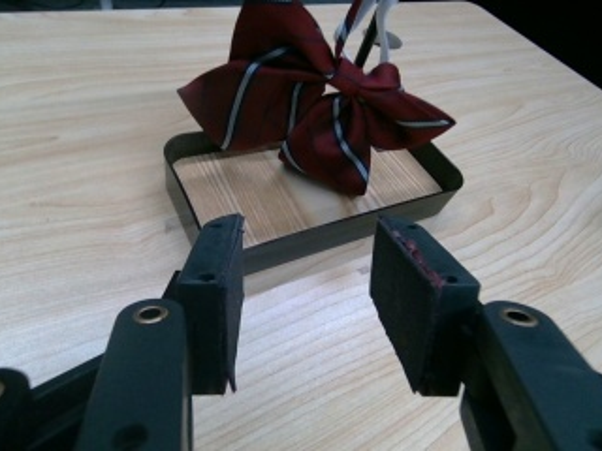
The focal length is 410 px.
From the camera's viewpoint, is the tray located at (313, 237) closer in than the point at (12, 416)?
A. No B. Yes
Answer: A
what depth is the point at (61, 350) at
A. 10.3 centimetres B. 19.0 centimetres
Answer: B
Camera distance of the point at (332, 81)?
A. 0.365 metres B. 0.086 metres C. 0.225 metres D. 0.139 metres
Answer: C
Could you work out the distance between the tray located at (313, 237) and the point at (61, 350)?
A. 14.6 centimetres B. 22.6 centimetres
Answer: A
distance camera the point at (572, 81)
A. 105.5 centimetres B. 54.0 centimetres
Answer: B
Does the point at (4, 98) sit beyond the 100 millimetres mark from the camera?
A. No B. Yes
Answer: B
